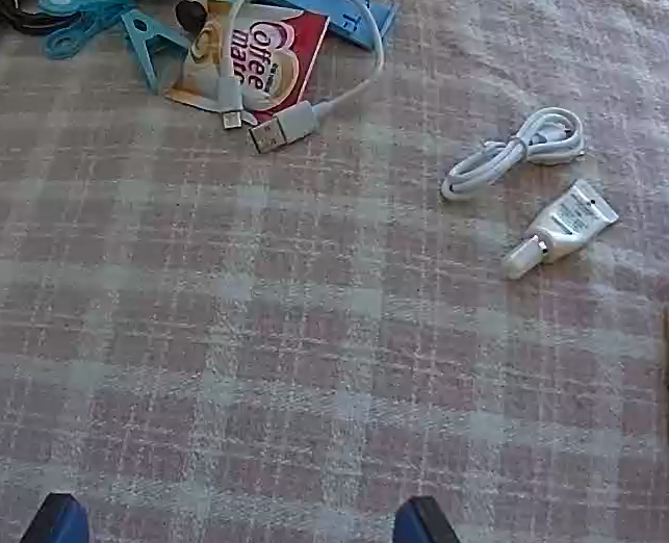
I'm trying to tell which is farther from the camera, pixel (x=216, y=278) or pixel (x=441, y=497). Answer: pixel (x=216, y=278)
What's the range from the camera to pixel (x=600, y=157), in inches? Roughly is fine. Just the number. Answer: 11
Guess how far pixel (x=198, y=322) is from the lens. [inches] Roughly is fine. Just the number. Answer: 9
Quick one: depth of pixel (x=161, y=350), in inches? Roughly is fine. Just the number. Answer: 9
